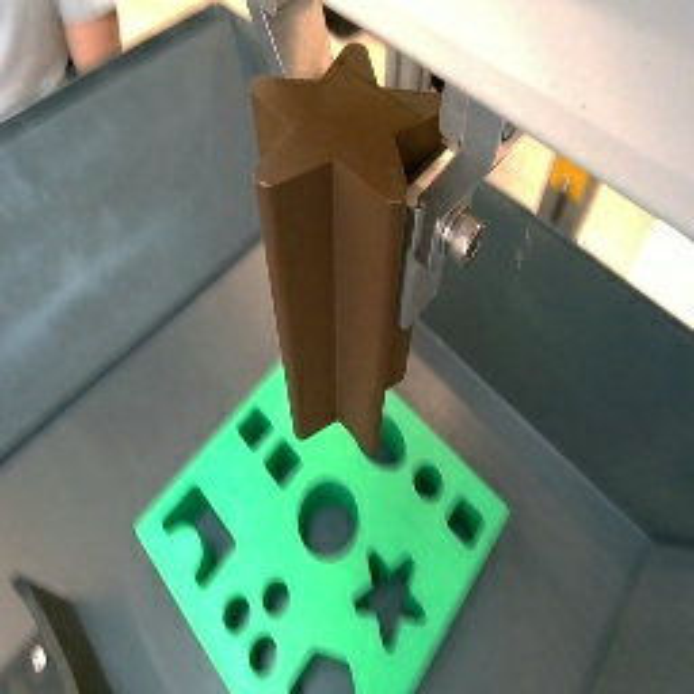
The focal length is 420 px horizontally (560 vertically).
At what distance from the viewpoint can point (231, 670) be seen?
0.317 metres

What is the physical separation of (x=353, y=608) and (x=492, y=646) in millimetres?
131

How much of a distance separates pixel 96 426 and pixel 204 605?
0.220 m

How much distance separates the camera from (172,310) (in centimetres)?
52.9

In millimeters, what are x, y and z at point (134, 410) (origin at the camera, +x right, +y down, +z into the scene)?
(-229, 54, 470)

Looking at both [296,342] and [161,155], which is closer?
[296,342]

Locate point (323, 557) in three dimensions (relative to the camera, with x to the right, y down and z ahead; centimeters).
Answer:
(-1.4, 14.8, 39.6)

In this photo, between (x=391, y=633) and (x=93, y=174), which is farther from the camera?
(x=93, y=174)

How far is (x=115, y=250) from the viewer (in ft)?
1.631

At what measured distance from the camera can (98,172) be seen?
481 mm

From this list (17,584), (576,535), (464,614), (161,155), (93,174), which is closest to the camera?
(17,584)

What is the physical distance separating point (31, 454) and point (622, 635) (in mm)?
588

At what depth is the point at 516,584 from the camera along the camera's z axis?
0.387m

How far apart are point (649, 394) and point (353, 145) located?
355 mm

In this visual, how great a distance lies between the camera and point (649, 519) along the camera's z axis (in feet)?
1.296

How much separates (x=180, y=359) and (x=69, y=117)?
0.756 ft

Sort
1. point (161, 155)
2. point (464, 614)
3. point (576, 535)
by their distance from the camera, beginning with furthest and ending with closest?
1. point (161, 155)
2. point (576, 535)
3. point (464, 614)

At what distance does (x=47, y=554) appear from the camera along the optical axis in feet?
1.324

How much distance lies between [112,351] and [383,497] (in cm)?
34.3

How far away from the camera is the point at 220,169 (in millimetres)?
557

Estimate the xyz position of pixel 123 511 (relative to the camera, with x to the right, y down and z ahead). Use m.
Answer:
(-0.217, 0.124, 0.421)

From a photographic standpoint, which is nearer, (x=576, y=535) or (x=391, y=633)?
(x=391, y=633)

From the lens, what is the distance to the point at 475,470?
0.435 metres
